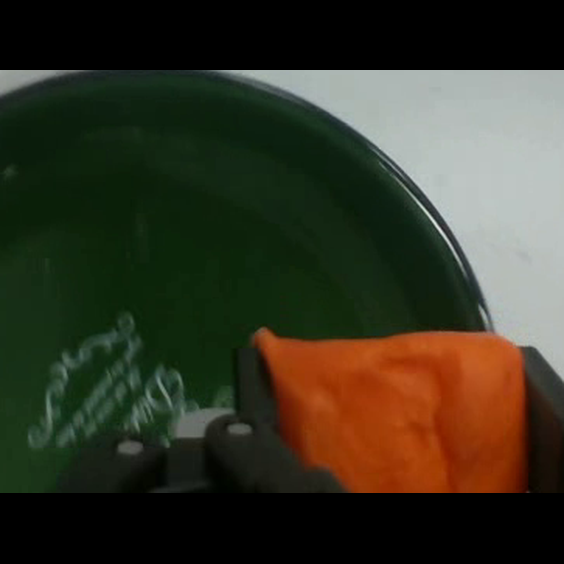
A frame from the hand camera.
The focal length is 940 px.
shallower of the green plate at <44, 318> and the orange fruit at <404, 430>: orange fruit
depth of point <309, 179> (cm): 31.7
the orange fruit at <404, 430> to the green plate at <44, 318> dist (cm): 19.4
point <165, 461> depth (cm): 13.3
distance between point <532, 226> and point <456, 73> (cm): 6.3
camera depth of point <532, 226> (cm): 34.0
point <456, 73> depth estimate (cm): 35.1
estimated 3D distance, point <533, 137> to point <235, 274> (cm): 12.1
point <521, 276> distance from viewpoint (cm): 33.6
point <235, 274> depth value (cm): 32.5
